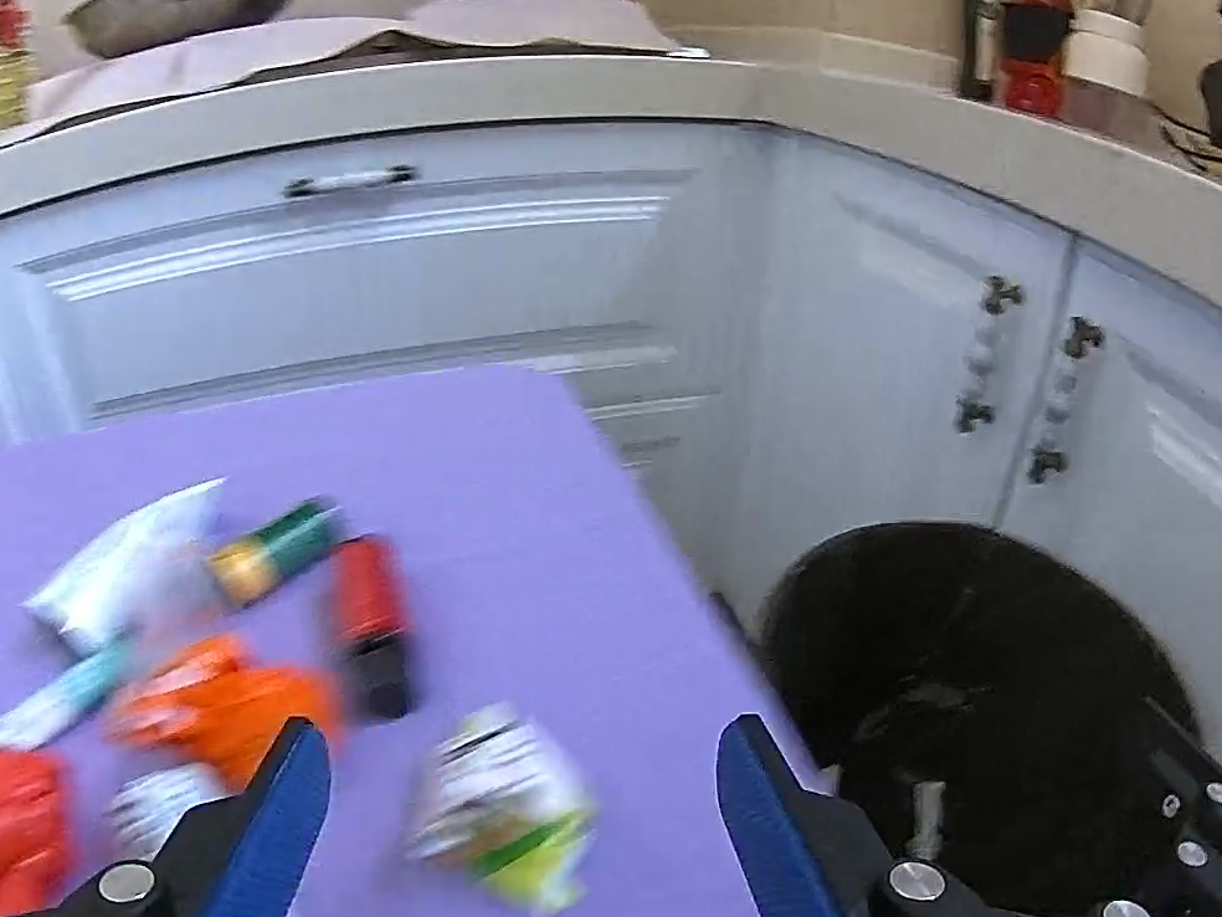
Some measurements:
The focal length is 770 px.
- Scanning the image from left to right, is the green-and-white packet near (506, 813) passed before the orange wrapper? Answer in JSON.
- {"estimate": "no"}
- If I tell a helper to swap the green-and-white packet near (506, 813) with the orange wrapper, in which direction would they carry the green-and-white packet near (506, 813) across the image, left or right? Answer in JSON.
- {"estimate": "left"}
